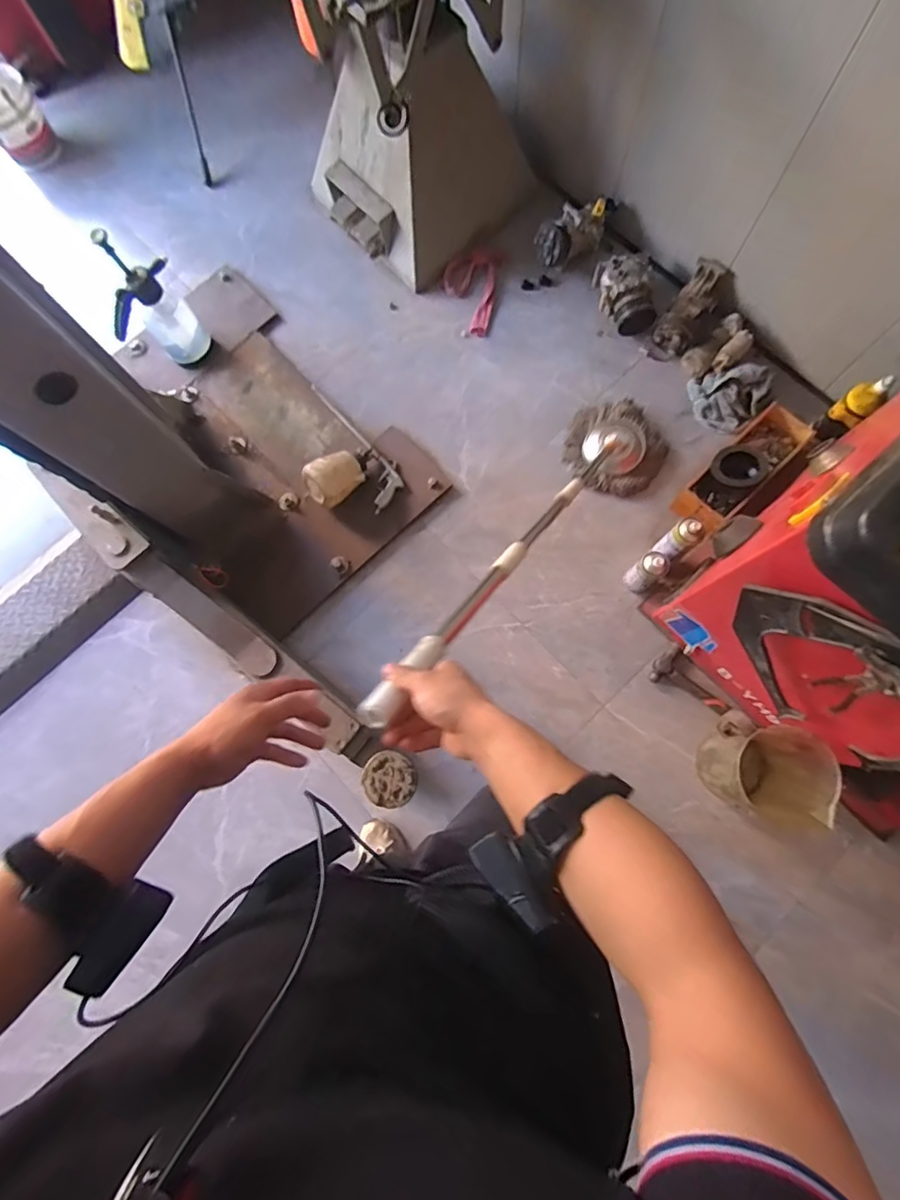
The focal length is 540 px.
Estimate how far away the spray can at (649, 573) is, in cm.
130.5
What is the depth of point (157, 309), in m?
1.283
